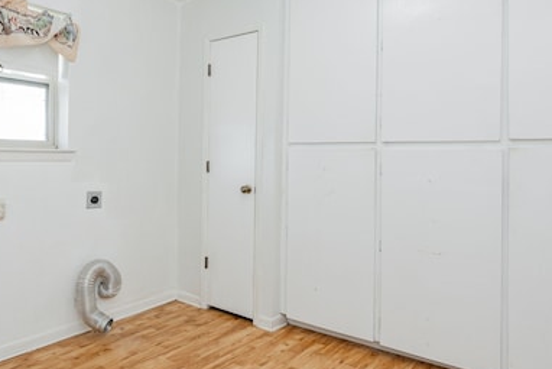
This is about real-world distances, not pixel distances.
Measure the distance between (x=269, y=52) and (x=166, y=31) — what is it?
1.06 m

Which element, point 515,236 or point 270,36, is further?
point 270,36

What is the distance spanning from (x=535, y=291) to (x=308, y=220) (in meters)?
1.38

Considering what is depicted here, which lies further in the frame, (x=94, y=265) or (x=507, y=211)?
(x=94, y=265)

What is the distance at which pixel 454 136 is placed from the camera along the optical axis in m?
2.44

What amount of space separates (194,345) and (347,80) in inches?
81.6

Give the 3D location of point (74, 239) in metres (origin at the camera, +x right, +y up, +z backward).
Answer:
(-1.44, -0.39, -2.90)

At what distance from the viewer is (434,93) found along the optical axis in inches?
97.8

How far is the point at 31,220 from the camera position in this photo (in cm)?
264

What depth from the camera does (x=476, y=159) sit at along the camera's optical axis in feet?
7.84

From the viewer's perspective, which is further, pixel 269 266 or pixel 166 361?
pixel 269 266

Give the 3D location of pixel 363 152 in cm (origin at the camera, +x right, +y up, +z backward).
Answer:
(57, 22, -275)

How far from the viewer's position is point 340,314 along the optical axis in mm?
2920

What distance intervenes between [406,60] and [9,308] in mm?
2937

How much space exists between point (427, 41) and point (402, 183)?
877 millimetres

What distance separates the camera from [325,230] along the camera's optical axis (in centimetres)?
294

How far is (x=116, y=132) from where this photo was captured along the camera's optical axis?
3.13 m

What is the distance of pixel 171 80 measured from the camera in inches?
140

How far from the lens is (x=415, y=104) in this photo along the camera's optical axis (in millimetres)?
2549

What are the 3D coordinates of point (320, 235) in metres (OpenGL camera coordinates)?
(0.31, -0.35, -2.97)

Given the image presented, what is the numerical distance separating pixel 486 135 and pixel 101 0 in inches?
109
